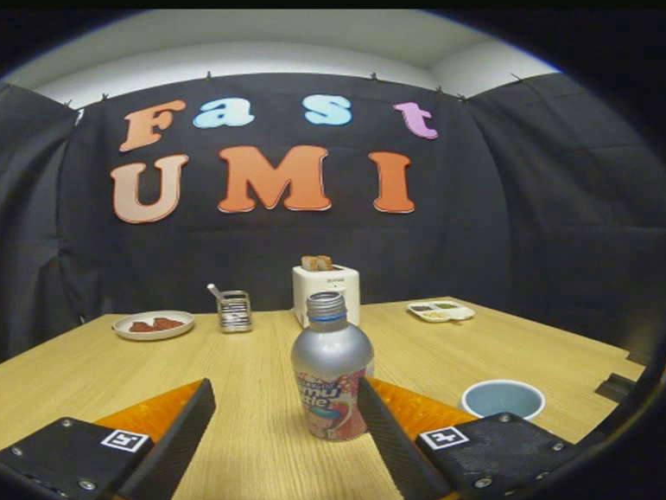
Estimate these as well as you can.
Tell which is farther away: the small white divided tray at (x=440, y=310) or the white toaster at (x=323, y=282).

the small white divided tray

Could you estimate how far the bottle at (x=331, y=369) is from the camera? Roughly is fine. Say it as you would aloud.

eight inches

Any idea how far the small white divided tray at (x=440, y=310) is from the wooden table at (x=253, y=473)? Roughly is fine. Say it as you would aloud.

twenty-five inches

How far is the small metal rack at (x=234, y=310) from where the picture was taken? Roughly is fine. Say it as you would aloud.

twenty-three inches

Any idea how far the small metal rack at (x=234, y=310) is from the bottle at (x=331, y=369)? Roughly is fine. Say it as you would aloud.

eighteen inches

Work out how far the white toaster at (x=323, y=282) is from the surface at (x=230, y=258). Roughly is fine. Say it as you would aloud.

fourteen inches

